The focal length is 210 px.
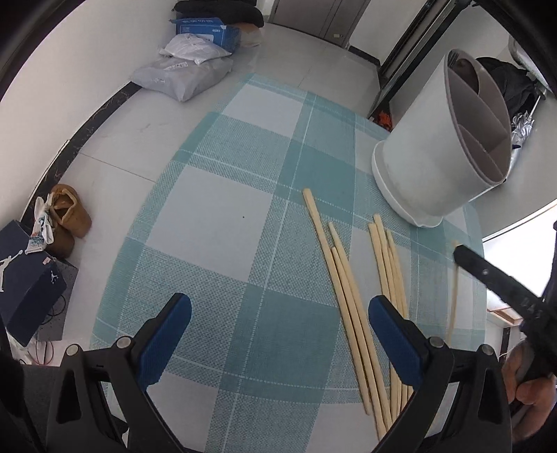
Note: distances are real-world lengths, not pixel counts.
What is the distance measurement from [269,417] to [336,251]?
131 mm

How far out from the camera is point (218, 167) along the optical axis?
15.9 centimetres

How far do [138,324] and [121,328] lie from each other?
0.01 metres

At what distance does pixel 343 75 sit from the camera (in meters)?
1.15

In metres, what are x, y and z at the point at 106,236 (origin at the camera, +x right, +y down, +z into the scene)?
(-0.505, -0.005, 0.481)

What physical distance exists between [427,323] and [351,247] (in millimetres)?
117

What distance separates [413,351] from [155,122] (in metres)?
0.92

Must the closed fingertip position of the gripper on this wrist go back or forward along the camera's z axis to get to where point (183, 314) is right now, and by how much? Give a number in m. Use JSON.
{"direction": "back", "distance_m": 0.036}

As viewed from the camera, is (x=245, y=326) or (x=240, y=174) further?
(x=240, y=174)

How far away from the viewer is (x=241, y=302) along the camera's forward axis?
0.430 feet

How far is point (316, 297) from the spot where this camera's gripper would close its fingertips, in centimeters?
3.1

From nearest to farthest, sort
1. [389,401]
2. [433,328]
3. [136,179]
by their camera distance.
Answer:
[389,401] < [433,328] < [136,179]

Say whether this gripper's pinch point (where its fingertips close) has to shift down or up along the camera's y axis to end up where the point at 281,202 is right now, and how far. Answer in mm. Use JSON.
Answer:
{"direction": "up", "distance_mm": 62}

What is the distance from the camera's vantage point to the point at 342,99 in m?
0.99

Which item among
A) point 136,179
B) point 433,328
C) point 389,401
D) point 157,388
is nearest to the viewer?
point 157,388

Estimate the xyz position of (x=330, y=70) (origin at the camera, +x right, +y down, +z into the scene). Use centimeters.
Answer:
(36.3, -116.8, 112.7)

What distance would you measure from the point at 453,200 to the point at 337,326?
0.490 feet

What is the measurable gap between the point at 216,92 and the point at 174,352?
997 mm

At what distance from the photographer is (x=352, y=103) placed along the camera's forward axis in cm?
100.0

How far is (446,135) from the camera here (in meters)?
0.11

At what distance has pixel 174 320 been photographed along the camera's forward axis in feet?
0.28

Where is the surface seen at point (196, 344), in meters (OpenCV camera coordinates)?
(-0.050, 0.066, 0.114)

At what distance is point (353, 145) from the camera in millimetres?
216

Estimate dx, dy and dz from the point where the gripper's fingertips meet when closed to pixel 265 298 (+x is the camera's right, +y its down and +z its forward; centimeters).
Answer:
(-0.8, 0.5, 0.6)

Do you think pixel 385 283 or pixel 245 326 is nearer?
pixel 245 326

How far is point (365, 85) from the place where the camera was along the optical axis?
3.870ft

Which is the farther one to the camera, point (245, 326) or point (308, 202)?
point (308, 202)
